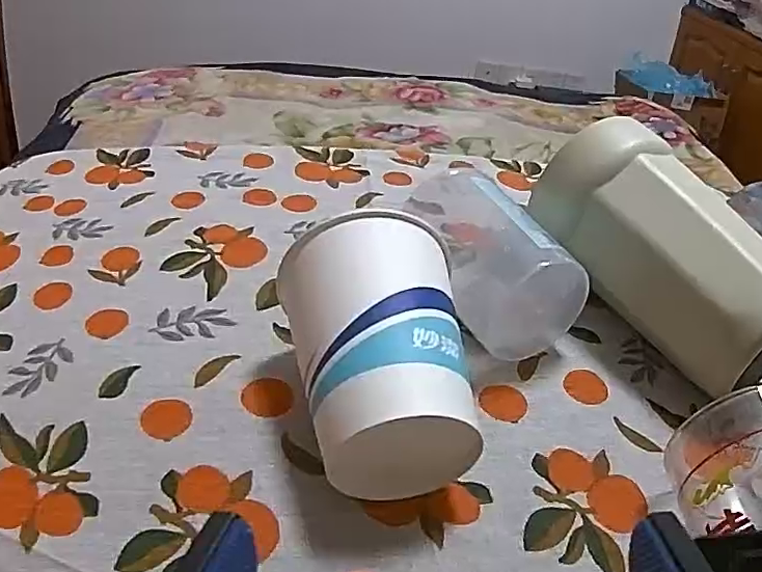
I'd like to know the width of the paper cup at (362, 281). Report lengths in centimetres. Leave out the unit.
5.4
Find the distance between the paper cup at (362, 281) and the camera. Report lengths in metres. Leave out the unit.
0.209
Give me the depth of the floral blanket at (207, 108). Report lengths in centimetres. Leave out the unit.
106.6
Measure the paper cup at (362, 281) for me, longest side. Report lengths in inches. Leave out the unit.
4.0
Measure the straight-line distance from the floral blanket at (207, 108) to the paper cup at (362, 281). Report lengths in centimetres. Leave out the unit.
104.8
